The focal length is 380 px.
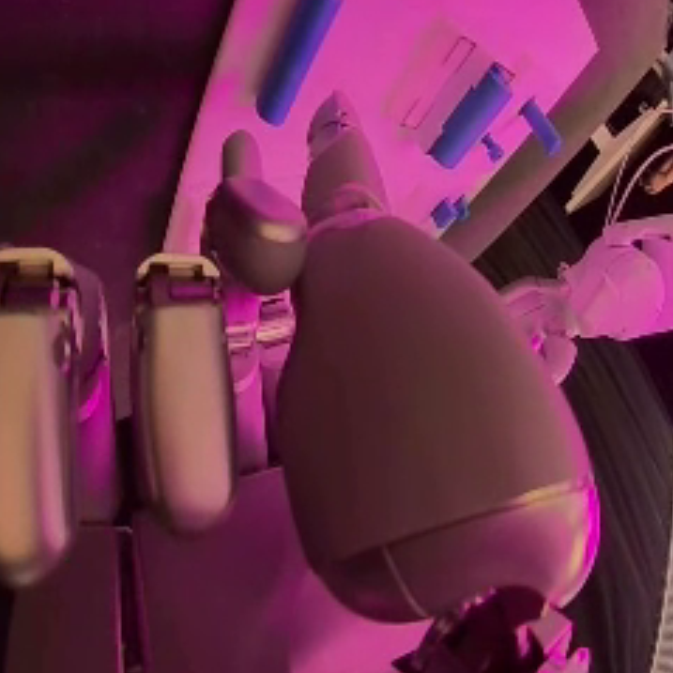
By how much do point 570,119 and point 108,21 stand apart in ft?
1.840

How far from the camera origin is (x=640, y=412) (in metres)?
2.099

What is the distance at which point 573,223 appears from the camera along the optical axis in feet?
7.481

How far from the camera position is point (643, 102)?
126.0 cm

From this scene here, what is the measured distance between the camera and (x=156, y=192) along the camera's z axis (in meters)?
0.160

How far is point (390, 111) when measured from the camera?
0.200 metres

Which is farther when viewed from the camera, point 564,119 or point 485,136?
point 564,119

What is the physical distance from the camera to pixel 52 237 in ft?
0.465

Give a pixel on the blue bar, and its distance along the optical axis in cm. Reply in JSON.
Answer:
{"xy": [299, 46], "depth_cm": 11.4}

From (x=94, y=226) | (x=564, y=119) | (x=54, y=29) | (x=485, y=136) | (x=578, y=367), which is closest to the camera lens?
(x=54, y=29)

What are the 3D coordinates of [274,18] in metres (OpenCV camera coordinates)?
(-0.022, -0.091, 0.115)

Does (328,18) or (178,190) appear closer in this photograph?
(328,18)

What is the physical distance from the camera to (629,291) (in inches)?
14.22

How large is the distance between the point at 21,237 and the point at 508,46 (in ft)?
0.973

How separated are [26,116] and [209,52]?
7.0 centimetres

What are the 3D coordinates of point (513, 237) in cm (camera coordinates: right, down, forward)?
(100.5, -41.4, 197.6)

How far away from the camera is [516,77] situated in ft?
0.803

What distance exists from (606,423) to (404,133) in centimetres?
213.1
